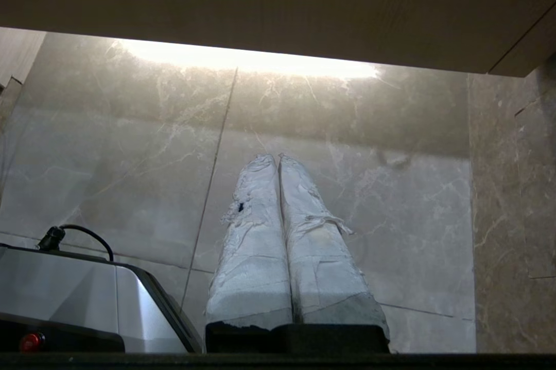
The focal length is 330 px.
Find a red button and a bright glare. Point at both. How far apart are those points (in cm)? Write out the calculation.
Red button: pixel (32, 339), depth ≈ 43.8 cm
Bright glare: pixel (188, 55), depth ≈ 87.5 cm
Gap across the image ≈ 56.8 cm
Depth gap = 87.5 − 43.8 = 43.7 cm
Straight-line distance = √(gap across the image² + depth gap²) = √(56.8² + 43.7²) = 71.7 cm
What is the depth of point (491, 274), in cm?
60.0
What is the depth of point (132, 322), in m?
0.44
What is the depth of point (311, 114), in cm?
79.5
